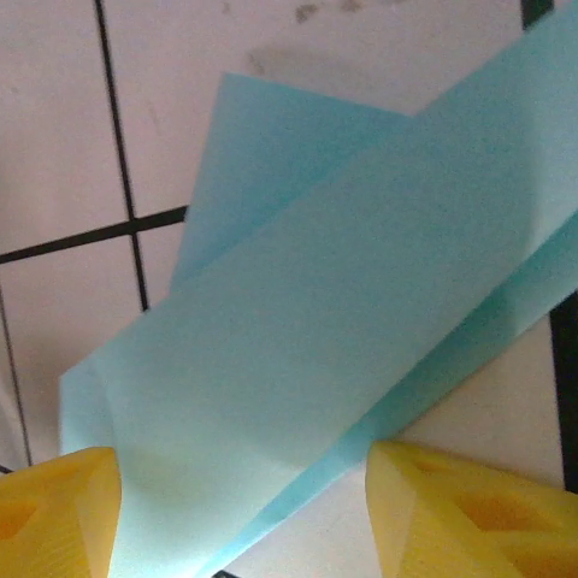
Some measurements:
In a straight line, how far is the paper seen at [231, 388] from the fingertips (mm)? The paper seen at [231, 388] is 17 mm away.
